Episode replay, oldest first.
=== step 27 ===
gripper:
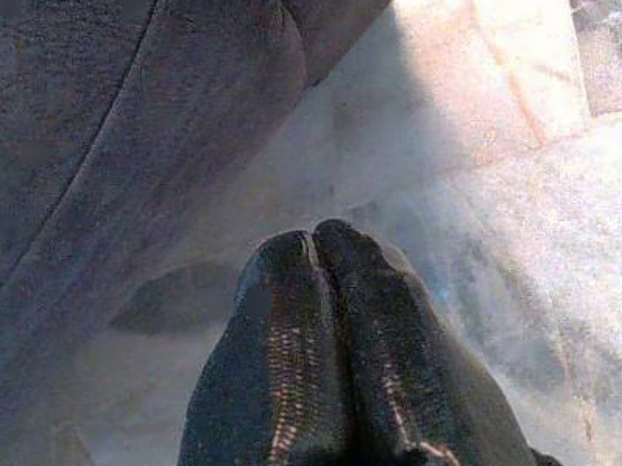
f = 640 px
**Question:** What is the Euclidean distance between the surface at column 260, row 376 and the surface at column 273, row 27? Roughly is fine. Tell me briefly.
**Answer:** ~23 centimeters

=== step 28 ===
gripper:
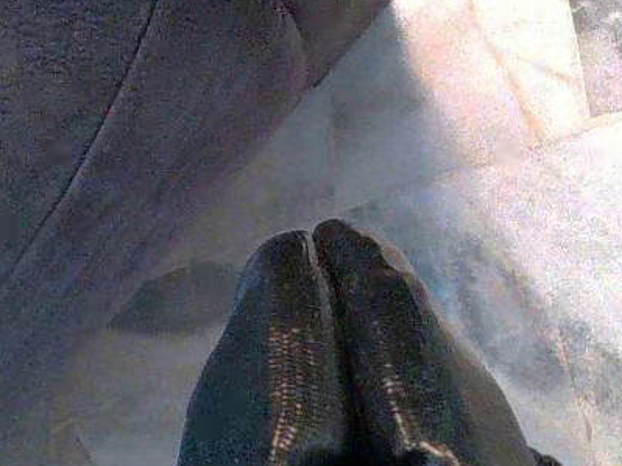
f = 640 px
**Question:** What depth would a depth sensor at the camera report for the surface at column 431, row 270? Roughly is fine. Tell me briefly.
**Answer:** About 65 centimeters.

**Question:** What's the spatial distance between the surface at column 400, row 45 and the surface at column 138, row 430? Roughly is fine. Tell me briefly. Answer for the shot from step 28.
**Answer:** 49 centimeters

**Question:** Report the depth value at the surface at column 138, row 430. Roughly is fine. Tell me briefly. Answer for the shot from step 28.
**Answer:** Maybe 67 centimeters.

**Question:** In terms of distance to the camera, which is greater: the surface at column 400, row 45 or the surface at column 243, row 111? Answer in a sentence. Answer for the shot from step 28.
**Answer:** The surface at column 400, row 45 is further.

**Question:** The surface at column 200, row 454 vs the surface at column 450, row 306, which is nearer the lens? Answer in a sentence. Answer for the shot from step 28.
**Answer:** The surface at column 200, row 454 is the nearer one.

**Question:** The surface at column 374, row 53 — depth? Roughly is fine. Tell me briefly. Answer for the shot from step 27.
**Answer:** Depth: 66 centimeters.

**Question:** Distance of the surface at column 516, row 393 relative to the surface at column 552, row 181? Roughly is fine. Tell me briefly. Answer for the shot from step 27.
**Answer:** Just about 21 centimeters.

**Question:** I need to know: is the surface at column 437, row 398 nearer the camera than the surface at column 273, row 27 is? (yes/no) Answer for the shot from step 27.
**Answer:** yes

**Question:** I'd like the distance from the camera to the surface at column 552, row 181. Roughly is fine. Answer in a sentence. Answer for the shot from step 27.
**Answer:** I'd estimate 64 centimeters.

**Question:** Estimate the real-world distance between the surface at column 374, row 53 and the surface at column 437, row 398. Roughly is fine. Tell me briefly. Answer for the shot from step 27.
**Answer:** Around 63 centimeters, point to point.

